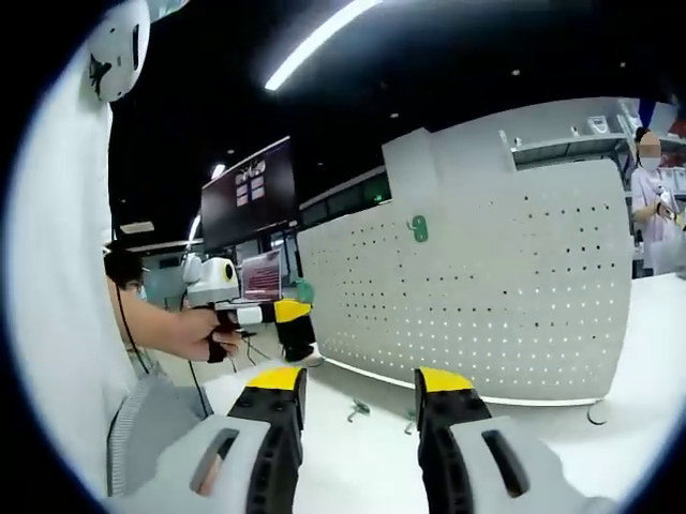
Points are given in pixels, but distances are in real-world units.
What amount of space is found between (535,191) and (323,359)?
0.645 metres

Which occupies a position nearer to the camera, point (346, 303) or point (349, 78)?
point (346, 303)

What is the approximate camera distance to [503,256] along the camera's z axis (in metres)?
0.276

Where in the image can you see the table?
[354,460]

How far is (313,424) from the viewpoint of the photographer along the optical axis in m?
0.333

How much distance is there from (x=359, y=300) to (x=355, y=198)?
400.7 centimetres

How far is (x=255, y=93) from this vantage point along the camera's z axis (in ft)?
5.410

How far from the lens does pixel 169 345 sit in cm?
21.6

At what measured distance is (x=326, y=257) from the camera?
1.782 ft

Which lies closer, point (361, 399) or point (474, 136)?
point (361, 399)

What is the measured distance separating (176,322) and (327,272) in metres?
0.369

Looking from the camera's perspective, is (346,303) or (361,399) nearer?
(361,399)

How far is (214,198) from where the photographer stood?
891mm

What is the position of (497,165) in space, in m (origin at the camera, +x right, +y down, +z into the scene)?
(1.719, -1.198, 2.189)

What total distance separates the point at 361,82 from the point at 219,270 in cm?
243.6

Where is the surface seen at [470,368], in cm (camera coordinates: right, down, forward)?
(19.5, 18.1, 32.6)

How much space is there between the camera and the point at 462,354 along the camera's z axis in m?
0.335

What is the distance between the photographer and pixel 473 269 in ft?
1.020
